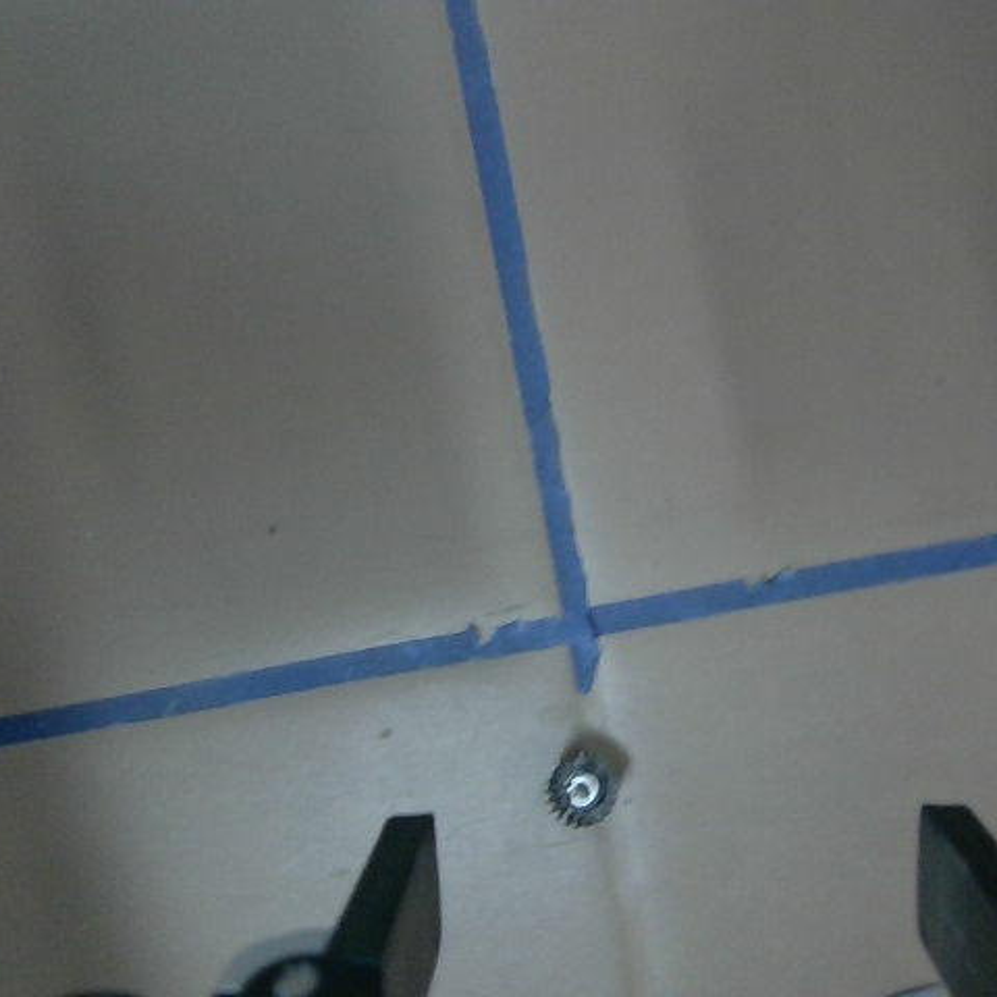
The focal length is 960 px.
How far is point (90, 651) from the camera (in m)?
0.321
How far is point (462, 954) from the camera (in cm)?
32.9
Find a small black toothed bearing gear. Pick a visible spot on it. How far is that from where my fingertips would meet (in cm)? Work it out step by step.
Where the fingertips would meet: at (675, 853), depth ~ 16.0 cm
Small black toothed bearing gear: at (582, 788), depth ~ 31.9 cm
Ahead = object depth - fingertip depth = 31.9 - 16.0 = 15.9 cm
Right of the fingertips ~ -2.0 cm
Down from the fingertips ~ 3.8 cm
Straight-line distance = sqrt(ahead**2 + right**2 + down**2) = sqrt(15.9**2 + (-2.0)**2 + 3.8**2) = 16.5 cm
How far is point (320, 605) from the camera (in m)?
0.316
